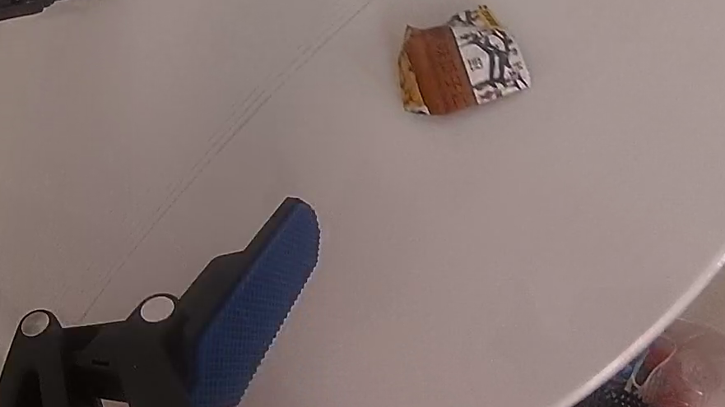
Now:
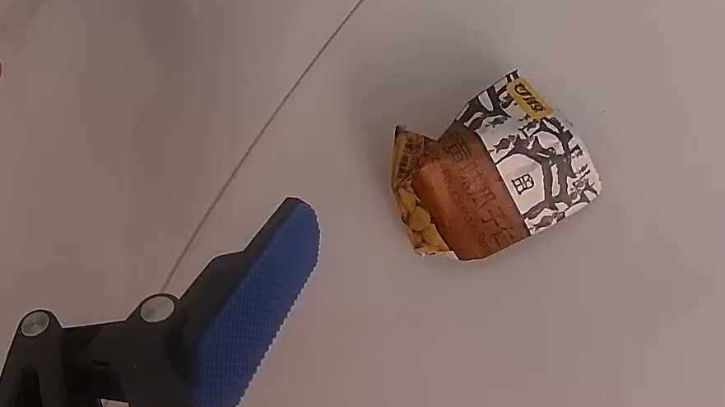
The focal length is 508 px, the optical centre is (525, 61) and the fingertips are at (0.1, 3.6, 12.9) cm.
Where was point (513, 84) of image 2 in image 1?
[482, 10]
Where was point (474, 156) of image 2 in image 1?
[447, 40]
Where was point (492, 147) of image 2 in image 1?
[458, 37]
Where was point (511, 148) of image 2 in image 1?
[470, 40]
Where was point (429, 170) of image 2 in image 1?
[418, 43]
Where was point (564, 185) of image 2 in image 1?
[503, 71]
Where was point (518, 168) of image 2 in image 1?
[473, 53]
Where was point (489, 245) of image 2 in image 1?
[449, 104]
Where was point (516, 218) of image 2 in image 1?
[468, 87]
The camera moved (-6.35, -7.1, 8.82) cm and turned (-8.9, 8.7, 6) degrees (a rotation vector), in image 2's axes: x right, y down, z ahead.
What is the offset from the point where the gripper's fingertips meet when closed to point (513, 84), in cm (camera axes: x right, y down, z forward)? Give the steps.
In image 1: (482, 10)
Lens distortion: small
With the camera's turn undone = (482, 10) rotated by (8.9, -8.7, -6) degrees = (391, -65)
Disparity in y = -65 - 84 = -149 px
Pixels from centre = -65 - 61 = -126 px
Depth = (focal length · move down - pixels from centre · move ahead) / disparity = (508 · (-7.1) - (-126) · 8.82) / (-149) = (-3606.8 - (-1111.32)) / (-149) = -2495.48 / (-149) = 16.7 cm
Right of the camera = (x - centre x) · depth / focal length = (513 - 525) · 16.7 / 508 = -0.4 cm
Down from the camera = (y - centre y) · depth / focal length = (84 - 61) · 16.7 / 508 = 0.8 cm
From the fingertips = (right, down, depth) - fingertips = (-0.4, 0.8, 16.7) - (0.1, 3.6, 12.9) = (-0.5, -2.8, 3.8) cm
Between the fingers? no
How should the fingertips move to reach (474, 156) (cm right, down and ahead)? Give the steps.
In image 1: (447, 40)
Lens distortion: small
With the camera's turn undone = (447, 40) rotated by (8.9, -8.7, -6) degrees = (357, -29)
Disparity in y = -29 - 156 = -185 px
Pixels from centre = -29 - 61 = -90 px
Depth = (focal length · move down - pixels from centre · move ahead) / disparity = (508 · (-7.1) - (-90) · 8.82) / (-185) = (-3606.8 - (-793.8)) / (-185) = -2813 / (-185) = 15.2 cm
Right of the camera = (x - centre x) · depth / focal length = (474 - 525) · 15.2 / 508 = -1.5 cm
Down from the camera = (y - centre y) · depth / focal length = (156 - 61) · 15.2 / 508 = 2.8 cm
From the fingertips = (right, down, depth) - fingertips = (-1.5, 2.8, 15.2) - (0.1, 3.6, 12.9) = (-1.6, -0.8, 2.3) cm
Between the fingers? no
